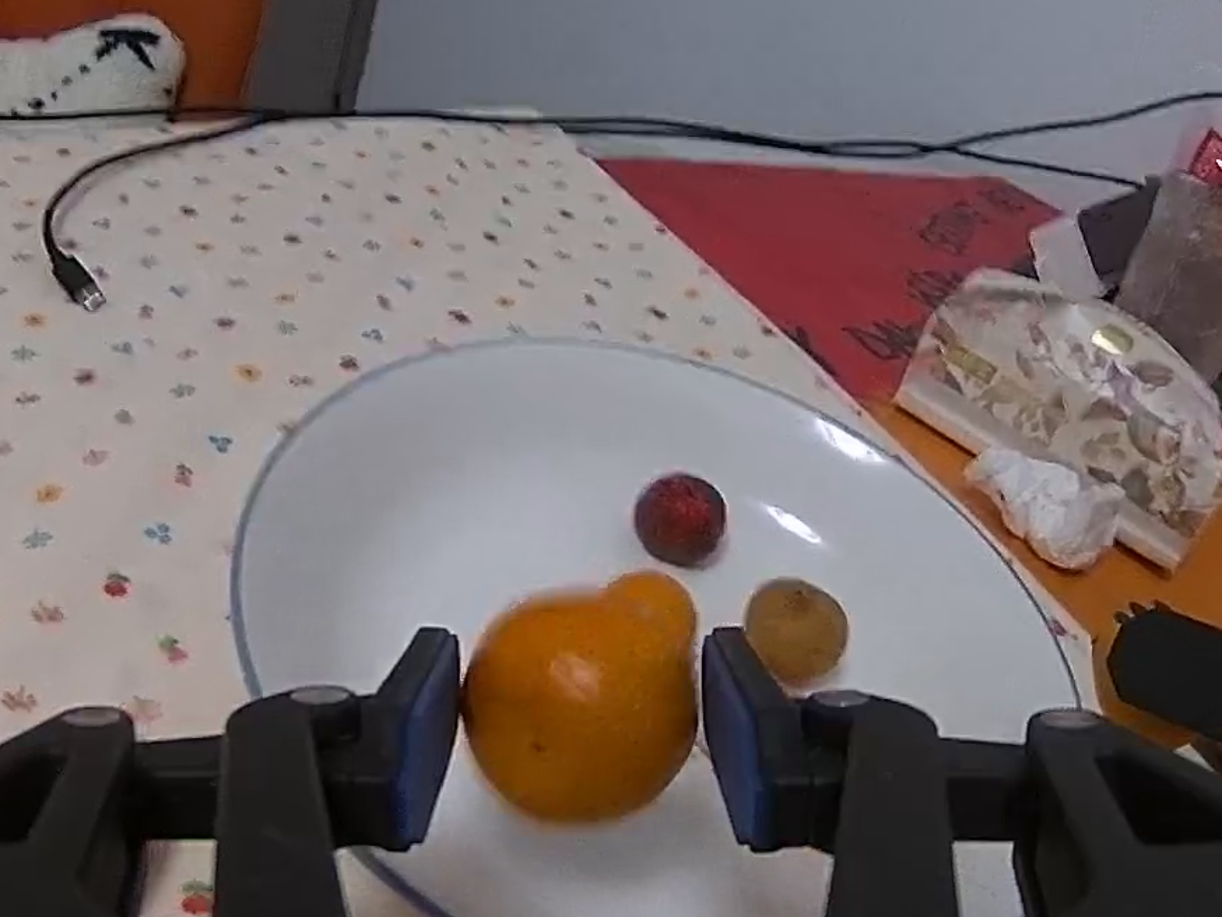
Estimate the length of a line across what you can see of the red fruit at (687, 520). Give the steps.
Physical span ≈ 2.6 cm
Endpoints: (634, 510), (725, 528)
Span in pixels = √((725 - 634)² + (528 - 510)²) = 93 px
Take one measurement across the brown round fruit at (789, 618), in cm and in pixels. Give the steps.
Physical span ≈ 2.8 cm
Endpoints: (764, 585), (829, 671)
Span in pixels = √((829 - 764)² + (671 - 585)²) = 108 px
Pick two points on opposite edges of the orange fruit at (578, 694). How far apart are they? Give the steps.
Physical span ≈ 3.3 cm
Endpoints: (578, 593), (578, 821)
Span in pixels = 821 - 593 = 228 px
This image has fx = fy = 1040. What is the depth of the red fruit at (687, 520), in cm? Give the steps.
Distance = focal length × physical span / span in pixels = 1040 × 2.6 / 93 = 29.1 cm
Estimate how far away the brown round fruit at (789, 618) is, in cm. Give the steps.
Distance = focal length × physical span / span in pixels = 1040 × 2.8 / 108 = 27.0 cm
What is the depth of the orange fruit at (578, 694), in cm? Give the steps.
Distance = focal length × physical span / span in pixels = 1040 × 3.3 / 228 = 15.1 cm
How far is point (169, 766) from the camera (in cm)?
9.4
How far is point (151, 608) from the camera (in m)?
0.234
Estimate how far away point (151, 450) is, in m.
0.278
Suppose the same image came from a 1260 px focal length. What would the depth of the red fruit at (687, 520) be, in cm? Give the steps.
Distance = focal length × physical span / span in pixels = 1260 × 2.6 / 93 = 35.2 cm
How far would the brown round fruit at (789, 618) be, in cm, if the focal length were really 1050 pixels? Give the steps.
Distance = focal length × physical span / span in pixels = 1050 × 2.8 / 108 = 27.2 cm
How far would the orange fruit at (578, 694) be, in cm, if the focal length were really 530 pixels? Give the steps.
Distance = focal length × physical span / span in pixels = 530 × 3.3 / 228 = 7.7 cm
